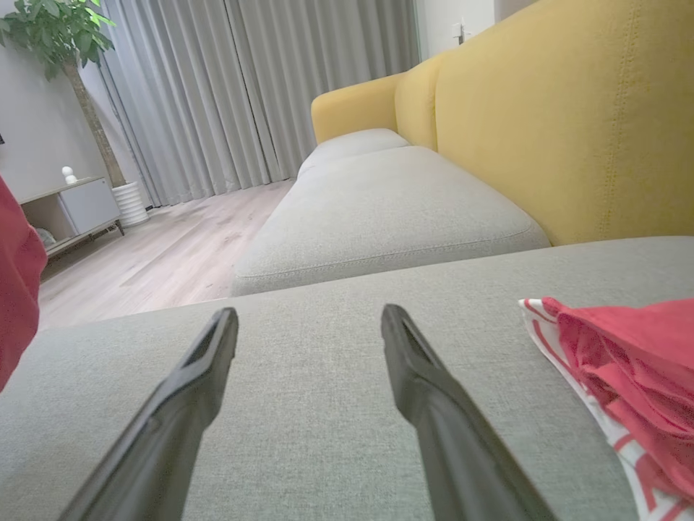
1. From this vantage point, how far off is point 109,393? Spell it out.
Twenty-eight centimetres.
2. Let me know whether point 134,68 is farther from the camera than 200 centimetres. Reply YES or NO.
YES.
3. Let me know the depth of point 112,99. Spell it out.
Three hundred thirty-eight centimetres.
4. For this image, determine the depth of point 371,373. Spell it out.
Twenty-six centimetres.
5. I'm trying to figure out if point 518,58 or point 335,64 is closer to the camera. Which?
Point 518,58.
6. Point 126,140 is how far from the camera? Spell it out.
Three hundred fifty-one centimetres.
7. Next, the distance between point 112,99 and point 134,68. Spell it out.
Thirty-nine centimetres.
